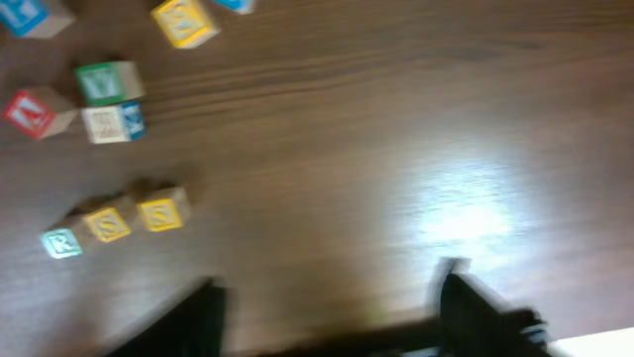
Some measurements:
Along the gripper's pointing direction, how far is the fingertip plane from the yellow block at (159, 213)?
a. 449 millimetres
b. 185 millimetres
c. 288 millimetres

b

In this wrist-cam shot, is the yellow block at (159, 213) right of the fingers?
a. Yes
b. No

b

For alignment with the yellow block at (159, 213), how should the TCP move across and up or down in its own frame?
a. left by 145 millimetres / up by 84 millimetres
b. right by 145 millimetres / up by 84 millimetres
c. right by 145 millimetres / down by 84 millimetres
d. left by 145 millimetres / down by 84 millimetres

d

